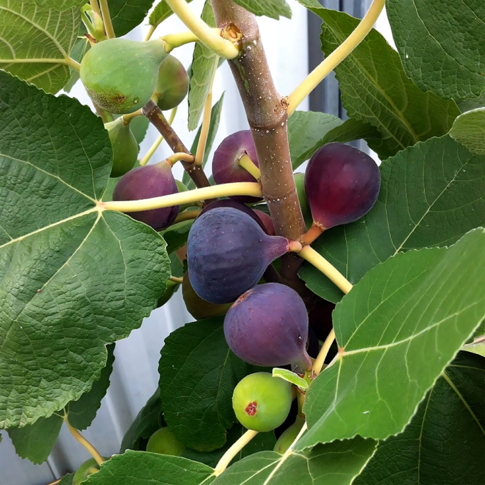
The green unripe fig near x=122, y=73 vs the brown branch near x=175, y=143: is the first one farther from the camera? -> no
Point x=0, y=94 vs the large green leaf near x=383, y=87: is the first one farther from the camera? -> no
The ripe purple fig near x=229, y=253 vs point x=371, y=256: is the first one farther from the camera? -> no
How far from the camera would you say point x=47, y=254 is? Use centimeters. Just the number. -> 39.7
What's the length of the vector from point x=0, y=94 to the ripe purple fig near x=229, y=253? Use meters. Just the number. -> 0.155
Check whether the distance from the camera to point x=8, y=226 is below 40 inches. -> yes
